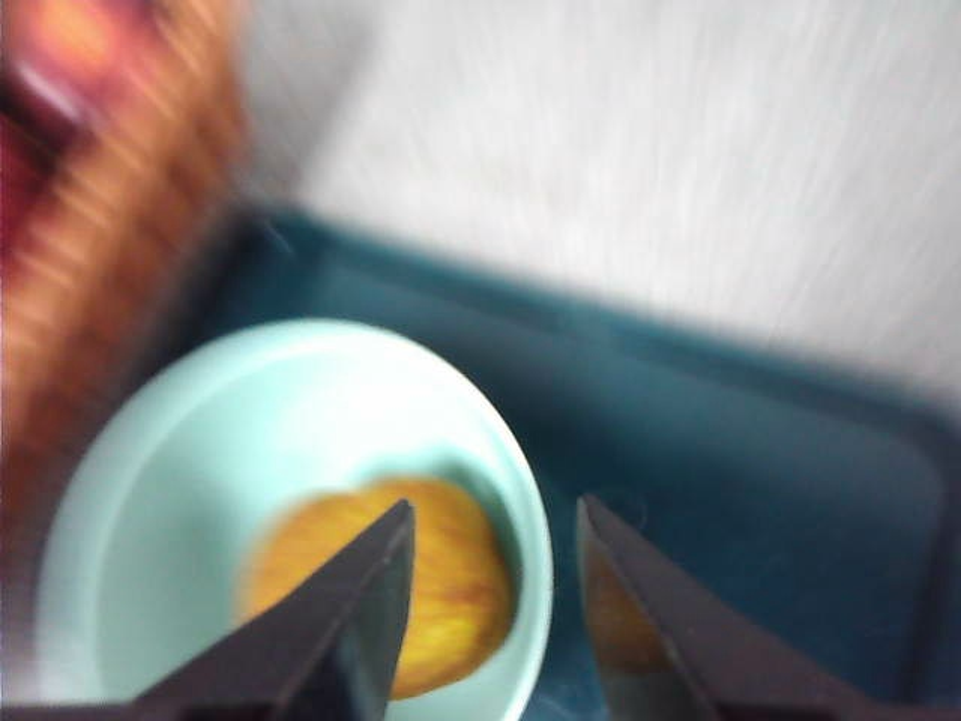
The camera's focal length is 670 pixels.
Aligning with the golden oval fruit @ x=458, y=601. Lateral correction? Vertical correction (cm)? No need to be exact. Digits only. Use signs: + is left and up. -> (1, -4)
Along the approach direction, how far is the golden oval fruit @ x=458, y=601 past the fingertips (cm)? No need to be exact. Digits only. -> 3
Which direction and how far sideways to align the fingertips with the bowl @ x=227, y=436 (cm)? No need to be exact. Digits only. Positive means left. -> 7
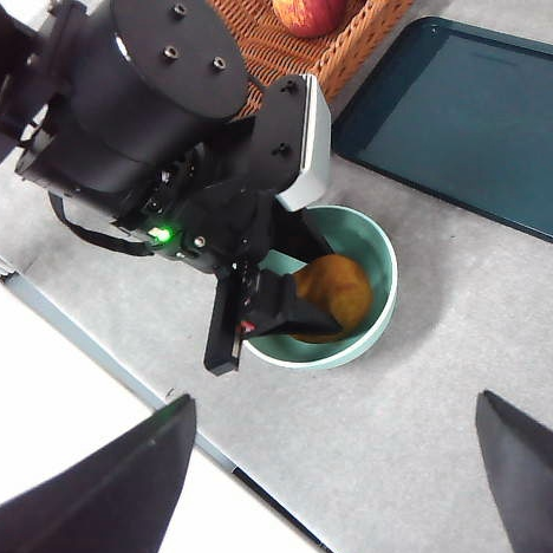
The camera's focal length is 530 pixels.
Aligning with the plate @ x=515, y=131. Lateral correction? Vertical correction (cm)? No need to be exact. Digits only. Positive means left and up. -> (-14, 3)
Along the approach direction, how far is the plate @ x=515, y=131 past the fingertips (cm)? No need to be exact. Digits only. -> 33
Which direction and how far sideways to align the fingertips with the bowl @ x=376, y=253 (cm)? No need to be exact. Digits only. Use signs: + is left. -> -3
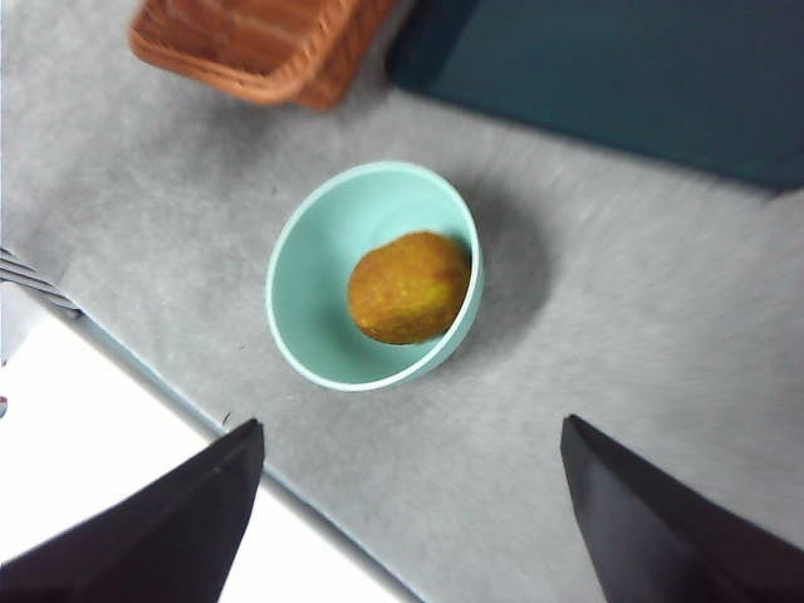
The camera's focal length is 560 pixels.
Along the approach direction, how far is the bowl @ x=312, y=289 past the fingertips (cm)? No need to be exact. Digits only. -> 21
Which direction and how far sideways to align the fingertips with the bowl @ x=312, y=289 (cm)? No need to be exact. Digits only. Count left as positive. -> 6
